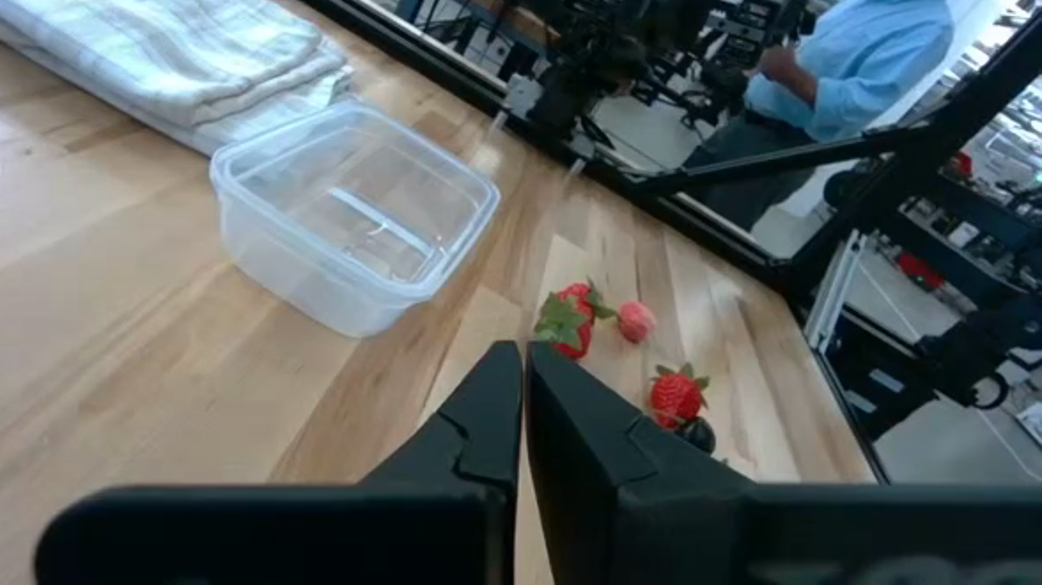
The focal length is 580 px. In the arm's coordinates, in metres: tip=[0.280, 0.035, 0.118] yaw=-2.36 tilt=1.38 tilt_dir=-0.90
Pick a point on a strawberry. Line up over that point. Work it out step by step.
Strawberry: at (677, 389)
Spot straight below the gripper: below the image
Error right in the image ≈ 0.191 m
Error up in the image ≈ 0.188 m
Image right, in the arm's axes = (cos(yaw), sin(yaw)) = (cos(-2.36), sin(-2.36)) = (-0.710, -0.704)
Image up, in the arm's axes = (-sin(yaw), cos(yaw)) = (0.704, -0.710)
Move = error right × image right + error up × image up = 0.191 × (-0.710, -0.704) + 0.188 × (0.704, -0.710) = (-0.003, -0.268) m
Goal = tip + move = (0.280, 0.035) + (-0.003, -0.268) = (0.277, -0.233) m
Distance to move = √((-0.003)² + (-0.268)²) = 0.268 m
Lined up already (within 0.02 m)? 0.268 ≥ 0.02, so no
